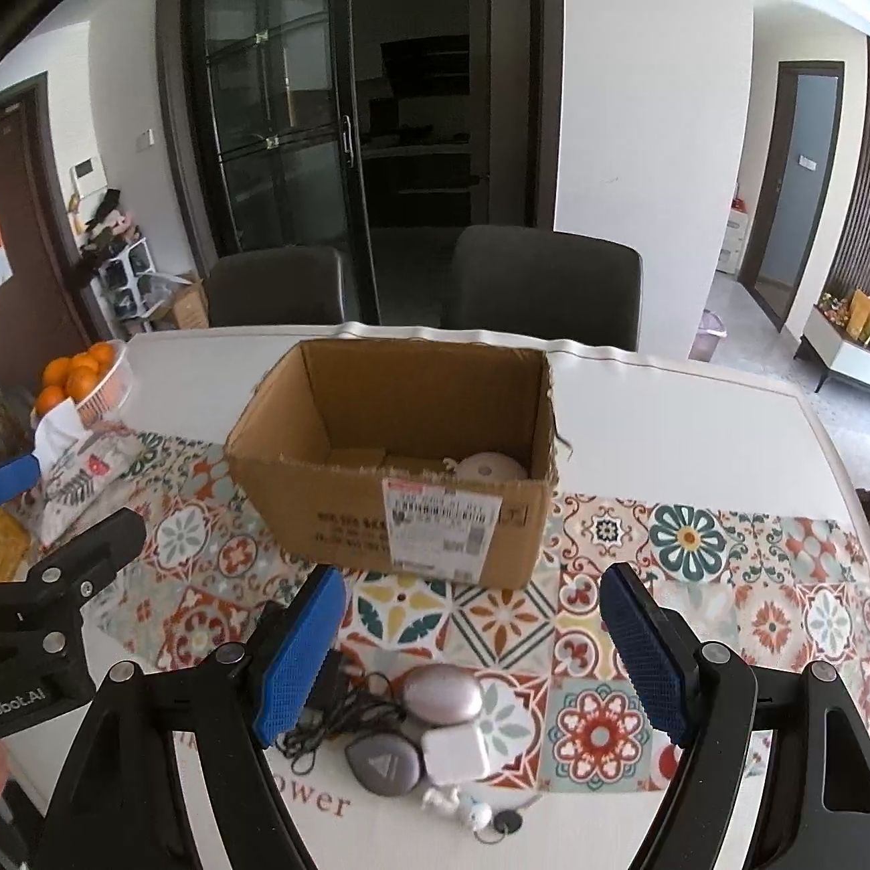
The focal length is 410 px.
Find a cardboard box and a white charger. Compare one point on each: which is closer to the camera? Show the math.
Cardboard box: pixel (340, 445), depth ≈ 45.0 cm
White charger: pixel (456, 756), depth ≈ 23.7 cm
Comparison: 23.7 < 45.0
Closer: white charger
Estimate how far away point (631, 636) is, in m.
0.083
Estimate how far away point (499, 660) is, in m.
0.312
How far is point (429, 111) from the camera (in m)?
2.394
